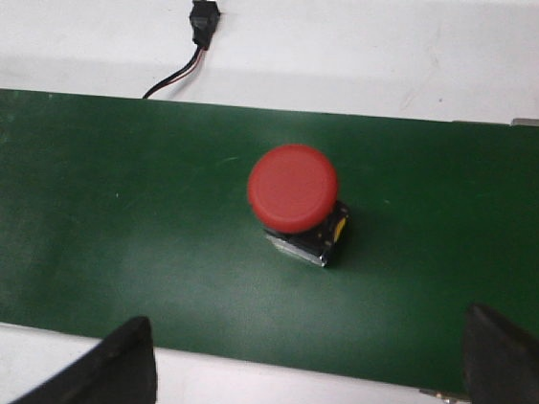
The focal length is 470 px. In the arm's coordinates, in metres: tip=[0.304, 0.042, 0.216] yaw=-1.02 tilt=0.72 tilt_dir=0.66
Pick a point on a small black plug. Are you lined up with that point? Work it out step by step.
Small black plug: at (201, 24)
Where the gripper would land, going straight down: (341, 372)
Gap right in the picture ≈ -0.104 m
Gap up in the picture ≈ 0.276 m
Picture right, in the arm's axes = (cos(yaw), sin(yaw)) = (cos(-1.02), sin(-1.02)) = (0.523, -0.852)
Picture up, in the arm's axes = (-sin(yaw), cos(yaw)) = (0.852, 0.523)
Move = gap right * picture right + gap up * picture up = -0.104 * (0.523, -0.852) + 0.276 * (0.852, 0.523) = (0.181, 0.233) m
New position = tip + move = (0.304, 0.042) + (0.181, 0.233) = (0.485, 0.275) m
Length of the move = sqrt(0.181^2 + 0.233^2) = 0.295 m
Lined up (within 0.02 m)? 0.295 >= 0.02, so no
